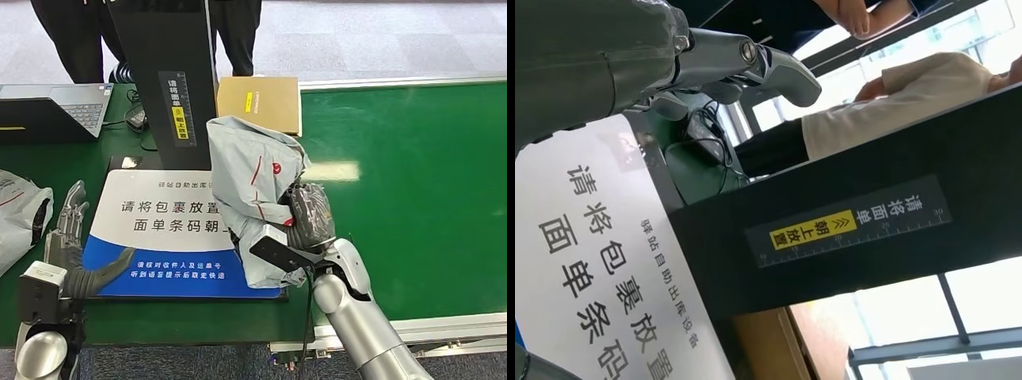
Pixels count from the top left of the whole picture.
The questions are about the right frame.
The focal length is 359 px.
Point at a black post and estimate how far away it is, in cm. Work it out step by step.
Pixel: (891, 222)
Edge pixels: (874, 141), (924, 275)
Apparent size = √((924 − 874)² + (275 − 141)²) = 143 px
Actual size ≈ 13.7 cm
Depth = focal length × actual size ÷ apparent size = 359 × 13.7 ÷ 143 = 34.4 cm
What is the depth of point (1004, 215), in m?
0.308
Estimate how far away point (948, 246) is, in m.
0.329
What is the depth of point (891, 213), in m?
0.343
